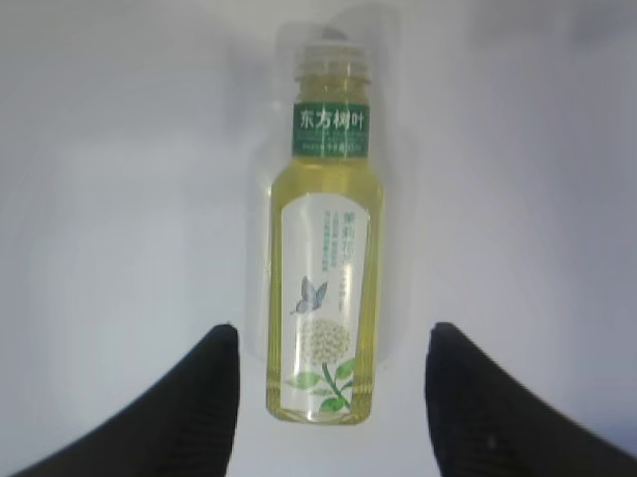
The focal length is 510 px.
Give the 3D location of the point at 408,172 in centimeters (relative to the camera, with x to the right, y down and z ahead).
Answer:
(5.4, -4.0, 30.5)

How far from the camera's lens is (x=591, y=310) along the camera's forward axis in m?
0.321

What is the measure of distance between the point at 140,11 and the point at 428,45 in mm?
166

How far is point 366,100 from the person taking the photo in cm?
25.9

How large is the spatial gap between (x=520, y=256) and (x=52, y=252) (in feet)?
0.953

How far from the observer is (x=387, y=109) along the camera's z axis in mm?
298

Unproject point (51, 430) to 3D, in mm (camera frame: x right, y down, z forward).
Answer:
(-179, 129, 349)

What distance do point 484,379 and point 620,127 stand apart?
10.52 inches

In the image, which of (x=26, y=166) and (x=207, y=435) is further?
(x=26, y=166)

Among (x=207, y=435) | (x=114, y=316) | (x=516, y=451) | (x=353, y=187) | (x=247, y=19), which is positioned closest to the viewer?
(x=516, y=451)

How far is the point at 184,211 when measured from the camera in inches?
12.38

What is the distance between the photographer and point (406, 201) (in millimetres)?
309

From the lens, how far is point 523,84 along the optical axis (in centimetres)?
29.3

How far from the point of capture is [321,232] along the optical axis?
25.2 centimetres

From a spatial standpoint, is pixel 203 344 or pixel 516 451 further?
pixel 203 344

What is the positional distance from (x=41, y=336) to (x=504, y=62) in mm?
332

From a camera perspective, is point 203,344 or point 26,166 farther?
point 26,166

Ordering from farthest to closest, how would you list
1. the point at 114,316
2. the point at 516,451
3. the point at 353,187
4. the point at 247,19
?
the point at 114,316
the point at 247,19
the point at 353,187
the point at 516,451

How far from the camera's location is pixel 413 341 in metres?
0.329

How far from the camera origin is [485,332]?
0.326 m

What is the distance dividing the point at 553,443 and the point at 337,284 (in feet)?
0.608

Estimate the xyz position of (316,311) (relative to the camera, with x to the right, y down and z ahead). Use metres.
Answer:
(-0.001, 0.037, 0.259)

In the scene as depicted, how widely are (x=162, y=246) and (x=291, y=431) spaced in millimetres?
150
